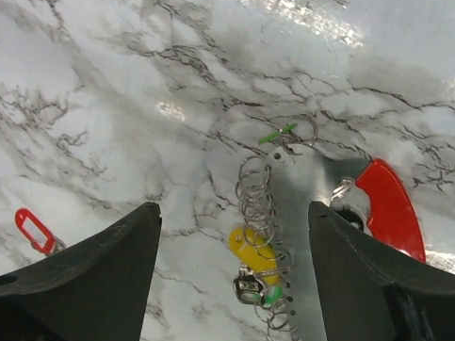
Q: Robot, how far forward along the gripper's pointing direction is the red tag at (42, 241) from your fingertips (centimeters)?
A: 7.7 centimeters.
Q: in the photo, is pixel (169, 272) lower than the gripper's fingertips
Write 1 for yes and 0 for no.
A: 1.
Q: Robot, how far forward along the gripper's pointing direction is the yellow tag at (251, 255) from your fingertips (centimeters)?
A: 3.1 centimeters.
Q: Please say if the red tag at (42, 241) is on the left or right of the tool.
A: Left.
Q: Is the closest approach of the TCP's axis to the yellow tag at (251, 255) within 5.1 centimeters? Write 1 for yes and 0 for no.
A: 0
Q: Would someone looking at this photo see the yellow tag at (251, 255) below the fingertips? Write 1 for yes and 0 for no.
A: 1.
